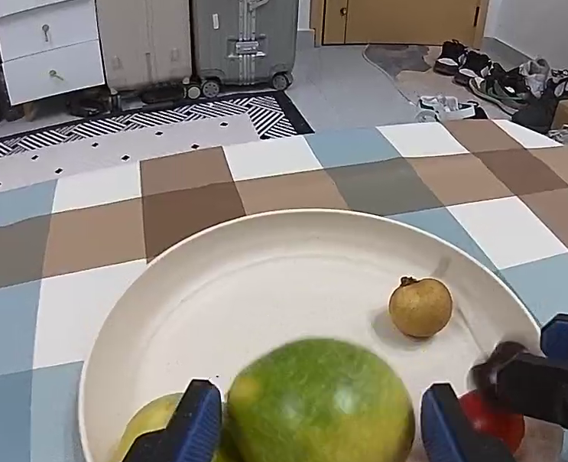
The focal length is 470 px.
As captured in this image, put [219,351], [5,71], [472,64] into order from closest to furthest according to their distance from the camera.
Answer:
[219,351], [5,71], [472,64]

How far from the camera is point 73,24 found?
1418 mm

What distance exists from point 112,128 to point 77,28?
393 millimetres

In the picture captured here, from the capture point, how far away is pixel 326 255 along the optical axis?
0.274 m

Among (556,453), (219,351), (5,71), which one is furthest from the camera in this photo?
(5,71)

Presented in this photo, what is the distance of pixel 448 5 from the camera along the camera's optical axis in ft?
7.527

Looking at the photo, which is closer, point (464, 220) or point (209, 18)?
point (464, 220)

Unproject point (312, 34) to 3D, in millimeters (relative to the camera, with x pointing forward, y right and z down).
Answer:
(2254, 129, -1006)

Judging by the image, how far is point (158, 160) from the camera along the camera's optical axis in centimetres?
38.8

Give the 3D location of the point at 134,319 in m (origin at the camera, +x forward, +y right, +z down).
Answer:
(0.221, -0.074, 0.042)

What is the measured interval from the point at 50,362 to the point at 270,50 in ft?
5.225

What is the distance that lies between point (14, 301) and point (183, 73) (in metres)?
1.525

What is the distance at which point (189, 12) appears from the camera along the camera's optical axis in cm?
150.5

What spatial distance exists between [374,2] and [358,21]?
132 mm

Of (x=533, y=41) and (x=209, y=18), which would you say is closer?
(x=209, y=18)

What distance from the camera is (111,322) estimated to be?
0.691ft

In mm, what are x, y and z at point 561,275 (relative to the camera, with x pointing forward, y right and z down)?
(280, 188, 28)

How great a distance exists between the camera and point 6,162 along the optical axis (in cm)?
142.3

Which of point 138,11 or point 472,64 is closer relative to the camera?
point 138,11

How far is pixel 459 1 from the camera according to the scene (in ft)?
7.509

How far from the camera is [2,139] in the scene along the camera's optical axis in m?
1.564

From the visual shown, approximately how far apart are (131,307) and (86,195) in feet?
0.530

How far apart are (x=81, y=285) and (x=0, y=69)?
68.45 inches
